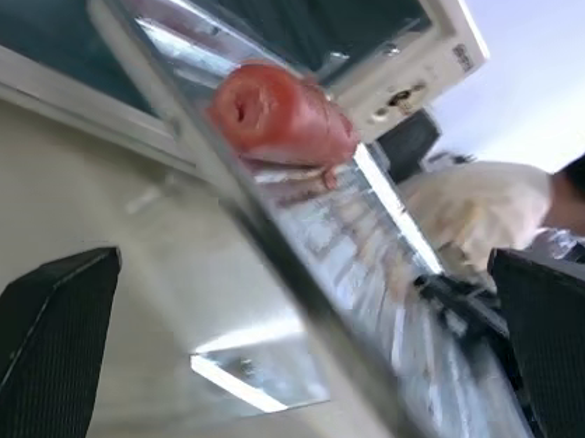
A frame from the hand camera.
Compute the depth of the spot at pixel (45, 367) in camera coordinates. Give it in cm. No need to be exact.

7

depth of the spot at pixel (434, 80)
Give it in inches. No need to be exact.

14

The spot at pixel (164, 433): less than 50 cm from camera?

Yes.

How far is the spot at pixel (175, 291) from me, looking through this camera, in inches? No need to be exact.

10

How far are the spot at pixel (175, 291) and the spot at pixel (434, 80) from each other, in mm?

211

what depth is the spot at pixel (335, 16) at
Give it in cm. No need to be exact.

39

